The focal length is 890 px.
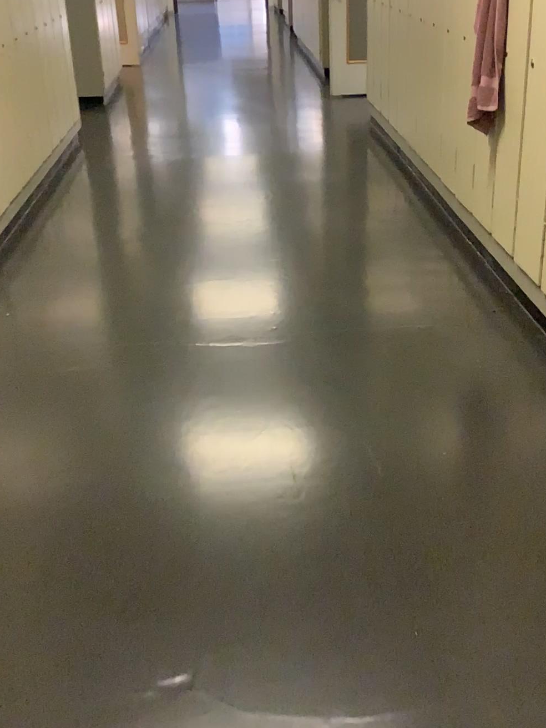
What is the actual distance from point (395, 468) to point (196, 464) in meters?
0.59

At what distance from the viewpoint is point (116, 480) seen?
2.61 metres

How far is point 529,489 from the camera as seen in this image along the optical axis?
246 cm

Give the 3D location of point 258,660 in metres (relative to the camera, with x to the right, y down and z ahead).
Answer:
(-0.03, 0.63, 1.95)

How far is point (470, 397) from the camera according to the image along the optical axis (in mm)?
2943

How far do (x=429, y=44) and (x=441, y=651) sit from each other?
3.60m

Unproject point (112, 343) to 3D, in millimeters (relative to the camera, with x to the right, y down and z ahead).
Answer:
(-621, -81, 3455)

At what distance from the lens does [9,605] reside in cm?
216

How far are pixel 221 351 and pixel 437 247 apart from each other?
1472 mm

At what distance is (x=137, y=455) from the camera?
2.72m

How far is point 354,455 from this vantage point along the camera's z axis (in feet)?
8.76

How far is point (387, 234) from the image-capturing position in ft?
14.7

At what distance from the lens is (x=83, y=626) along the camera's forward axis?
2.09 metres

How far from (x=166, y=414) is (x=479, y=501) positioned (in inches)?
41.9

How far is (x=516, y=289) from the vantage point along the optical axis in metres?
3.64

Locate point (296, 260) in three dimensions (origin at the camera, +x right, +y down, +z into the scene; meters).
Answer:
(0.11, -0.50, 4.23)
